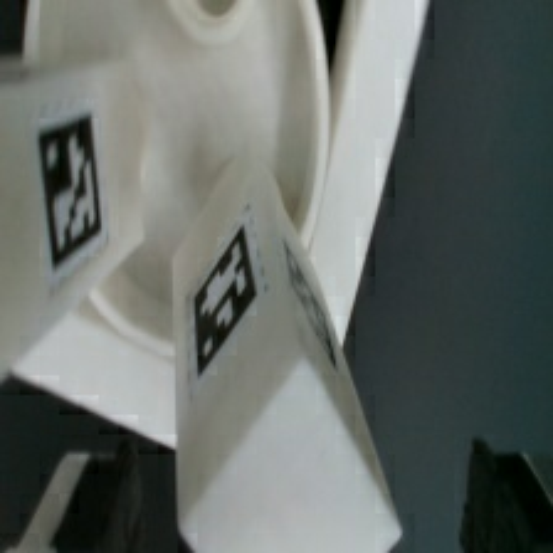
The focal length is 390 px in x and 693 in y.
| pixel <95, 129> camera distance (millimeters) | 110 |
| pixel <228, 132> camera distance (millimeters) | 154 |
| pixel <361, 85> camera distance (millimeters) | 133 |
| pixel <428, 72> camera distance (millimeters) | 165 |
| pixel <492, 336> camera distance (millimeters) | 191 |
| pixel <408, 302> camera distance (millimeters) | 184 |
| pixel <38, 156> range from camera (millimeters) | 90 |
